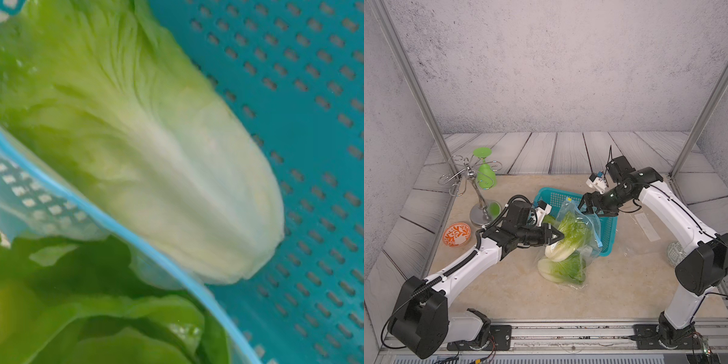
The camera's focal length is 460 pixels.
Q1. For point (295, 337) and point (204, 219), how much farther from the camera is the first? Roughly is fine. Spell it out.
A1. Two inches.

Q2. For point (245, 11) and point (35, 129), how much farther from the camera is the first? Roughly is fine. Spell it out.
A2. Three inches.

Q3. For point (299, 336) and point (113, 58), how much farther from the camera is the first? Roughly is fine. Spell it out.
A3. Two inches.

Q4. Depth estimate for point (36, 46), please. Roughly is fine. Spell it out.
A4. Nine inches.

